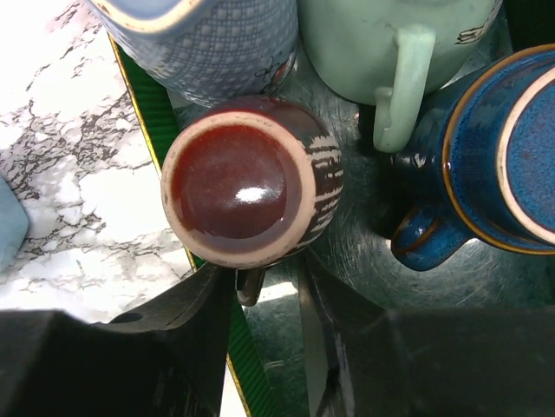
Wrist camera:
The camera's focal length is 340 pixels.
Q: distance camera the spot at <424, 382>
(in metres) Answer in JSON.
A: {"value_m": 0.030}
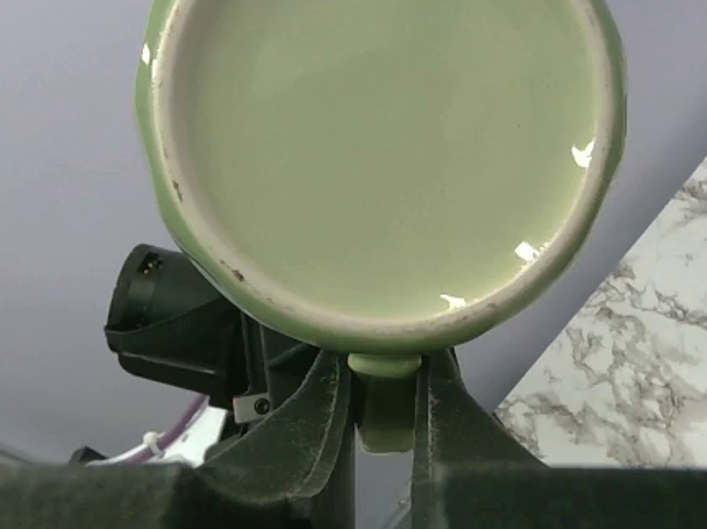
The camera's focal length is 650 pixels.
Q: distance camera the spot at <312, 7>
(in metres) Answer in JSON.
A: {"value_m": 0.091}
